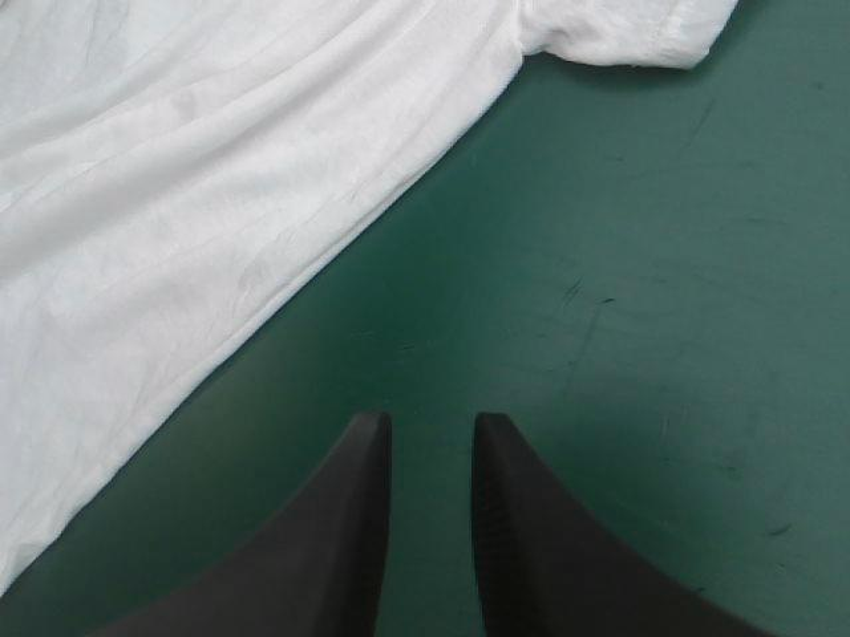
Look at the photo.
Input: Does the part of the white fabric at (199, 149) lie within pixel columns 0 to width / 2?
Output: Yes
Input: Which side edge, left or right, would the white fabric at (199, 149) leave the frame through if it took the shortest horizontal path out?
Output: Left
